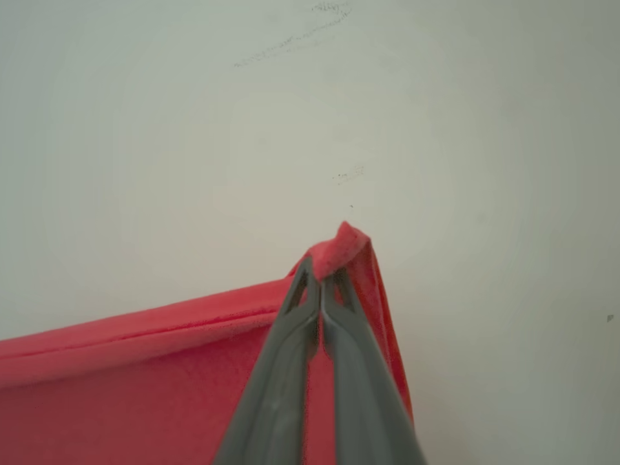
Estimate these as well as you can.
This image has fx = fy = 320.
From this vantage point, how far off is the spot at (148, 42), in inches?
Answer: roughly 12.7 inches
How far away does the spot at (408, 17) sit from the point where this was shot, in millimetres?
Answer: roughly 271 millimetres
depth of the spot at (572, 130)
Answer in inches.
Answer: roughly 9.6 inches
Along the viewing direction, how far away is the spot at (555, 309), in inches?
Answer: roughly 9.7 inches
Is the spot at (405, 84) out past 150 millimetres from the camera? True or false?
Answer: true
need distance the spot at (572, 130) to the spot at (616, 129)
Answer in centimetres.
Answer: roughly 3.2 centimetres
